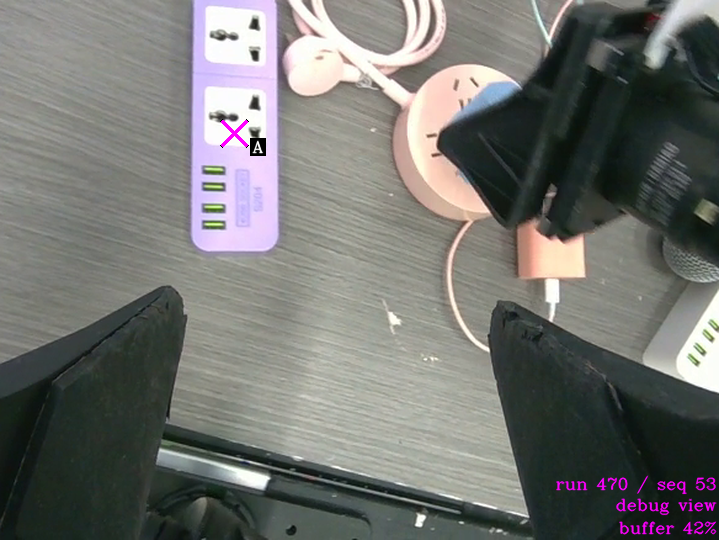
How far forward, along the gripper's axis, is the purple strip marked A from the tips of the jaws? 16.6 centimetres
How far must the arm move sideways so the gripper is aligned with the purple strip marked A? Left by 6.2 centimetres
